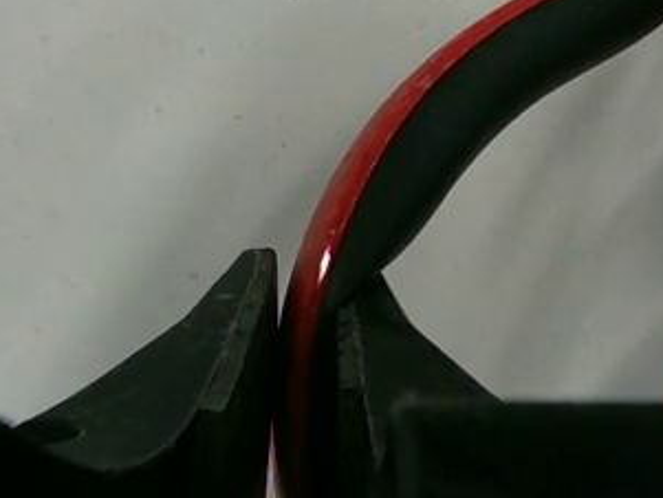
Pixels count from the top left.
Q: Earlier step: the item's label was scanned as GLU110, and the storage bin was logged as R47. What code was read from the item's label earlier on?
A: GLU110
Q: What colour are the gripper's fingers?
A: Dark grey to black
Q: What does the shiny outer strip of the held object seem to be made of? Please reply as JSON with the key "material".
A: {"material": "glossy plastic"}
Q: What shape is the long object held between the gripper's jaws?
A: It is a long, curved band that bends up and to the right.
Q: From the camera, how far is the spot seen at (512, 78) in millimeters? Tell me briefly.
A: Maybe 130 mm.
